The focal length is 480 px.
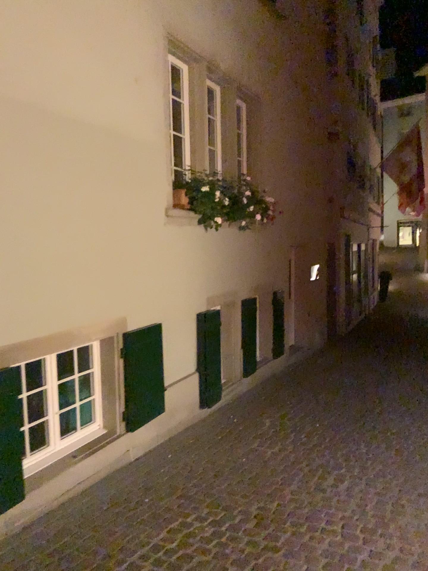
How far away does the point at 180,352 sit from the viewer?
4906mm

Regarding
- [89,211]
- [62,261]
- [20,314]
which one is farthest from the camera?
[89,211]

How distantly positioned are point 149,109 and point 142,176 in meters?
0.62

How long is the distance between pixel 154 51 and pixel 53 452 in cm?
347

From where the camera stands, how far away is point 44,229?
3148 mm

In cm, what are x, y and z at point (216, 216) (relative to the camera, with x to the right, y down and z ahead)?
(3, -63, 477)

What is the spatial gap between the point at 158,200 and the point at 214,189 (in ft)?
2.31

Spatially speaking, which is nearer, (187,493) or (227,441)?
(187,493)

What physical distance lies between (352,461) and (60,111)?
352cm

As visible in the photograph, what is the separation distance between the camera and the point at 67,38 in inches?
129

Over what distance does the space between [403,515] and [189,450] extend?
1.80 metres

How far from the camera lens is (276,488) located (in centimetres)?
348

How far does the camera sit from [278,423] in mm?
4801

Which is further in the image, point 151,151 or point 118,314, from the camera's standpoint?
point 151,151

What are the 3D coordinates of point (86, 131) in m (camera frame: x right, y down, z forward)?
(-0.93, -1.09, 3.50)

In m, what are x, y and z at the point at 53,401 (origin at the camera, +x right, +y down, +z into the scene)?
(-1.17, 0.90, 3.49)

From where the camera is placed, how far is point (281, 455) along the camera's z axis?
4.08 meters

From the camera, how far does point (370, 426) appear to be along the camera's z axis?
4.69m

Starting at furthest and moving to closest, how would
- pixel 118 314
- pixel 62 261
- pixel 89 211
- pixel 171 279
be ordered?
pixel 171 279, pixel 118 314, pixel 89 211, pixel 62 261

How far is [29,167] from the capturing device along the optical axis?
9.86 feet

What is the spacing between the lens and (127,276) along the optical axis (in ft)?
13.2

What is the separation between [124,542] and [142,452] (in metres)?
1.33

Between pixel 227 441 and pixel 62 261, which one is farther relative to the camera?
pixel 227 441
